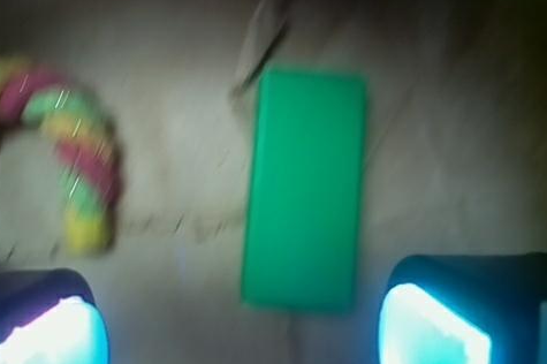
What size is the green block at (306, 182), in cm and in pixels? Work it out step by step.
True size ≈ 6.2 cm
Endpoints: (296, 308), (316, 73)
Size in the image = √((316 − 296)² + (308 − 73)²) = 236 px
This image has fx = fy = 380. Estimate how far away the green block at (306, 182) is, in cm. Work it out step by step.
Distance from the camera = focal length × true size ÷ size in the image = 380 × 6.2 ÷ 236 = 10.0 cm
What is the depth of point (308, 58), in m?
0.116
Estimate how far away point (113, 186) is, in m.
0.124
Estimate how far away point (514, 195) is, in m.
0.102
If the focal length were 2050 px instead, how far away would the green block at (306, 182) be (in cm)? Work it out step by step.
Distance from the camera = focal length × true size ÷ size in the image = 2050 × 6.2 ÷ 236 = 53.9 cm
